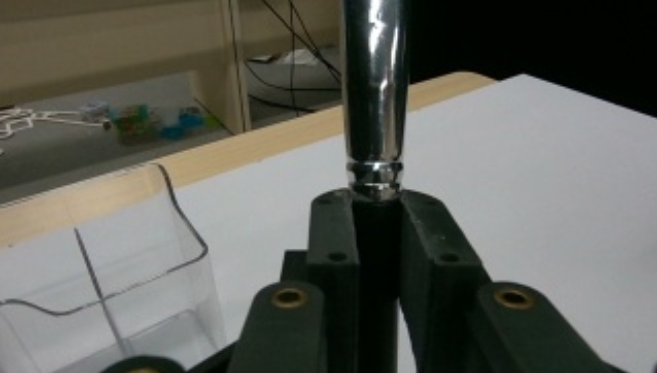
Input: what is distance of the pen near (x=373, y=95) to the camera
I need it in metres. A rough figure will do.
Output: roughly 0.09 metres
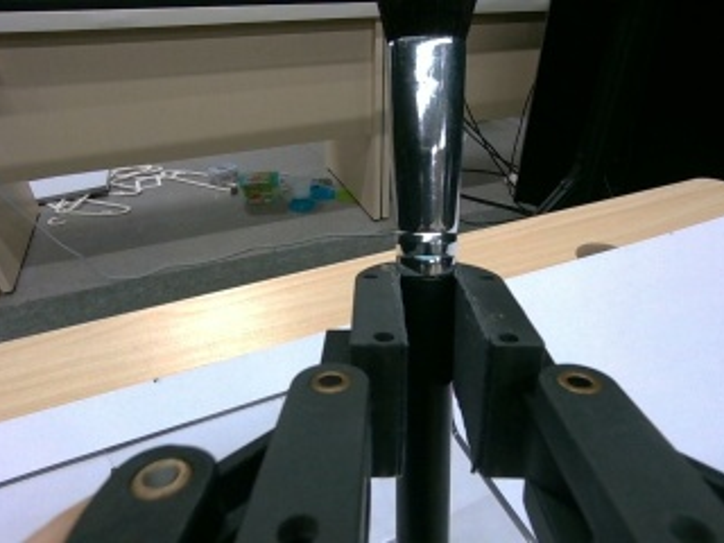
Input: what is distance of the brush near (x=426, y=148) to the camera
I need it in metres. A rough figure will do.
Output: roughly 0.09 metres
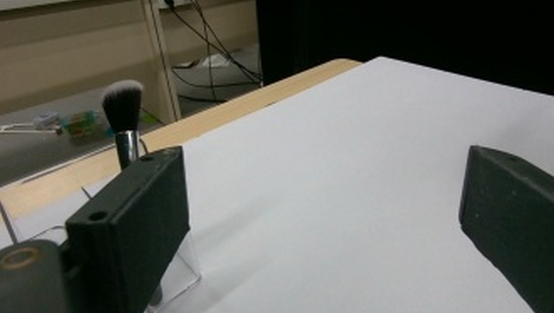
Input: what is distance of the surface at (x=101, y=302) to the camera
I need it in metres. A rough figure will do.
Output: roughly 0.07 metres
